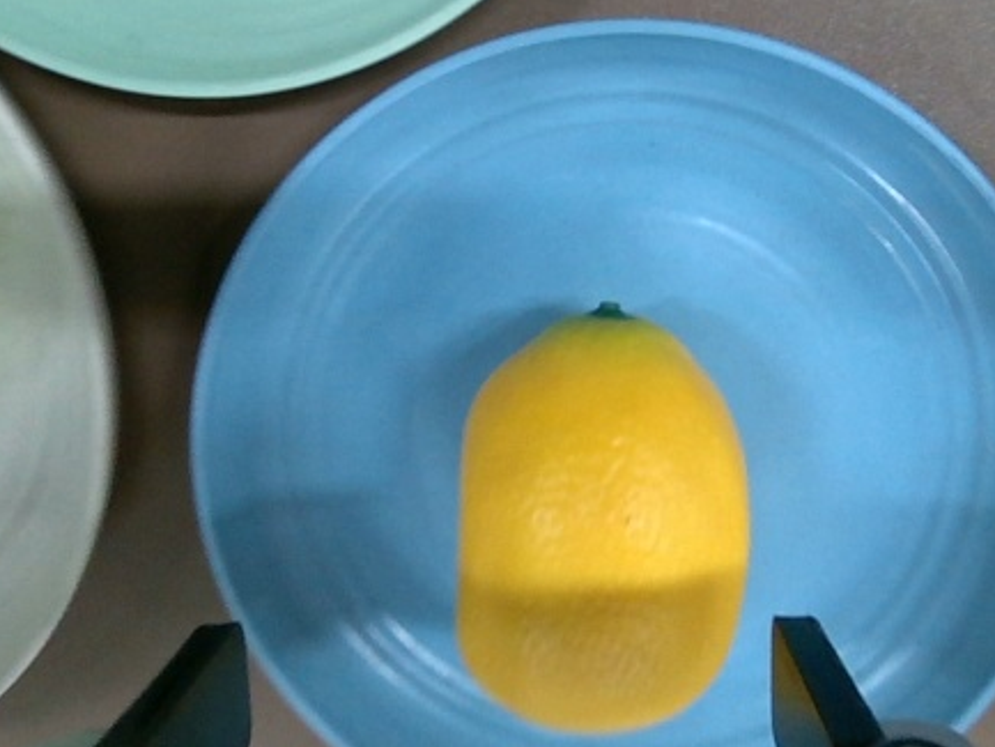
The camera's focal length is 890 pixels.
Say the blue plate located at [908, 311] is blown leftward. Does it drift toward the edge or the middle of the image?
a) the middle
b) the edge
a

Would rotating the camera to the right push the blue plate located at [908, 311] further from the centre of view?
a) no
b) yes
a

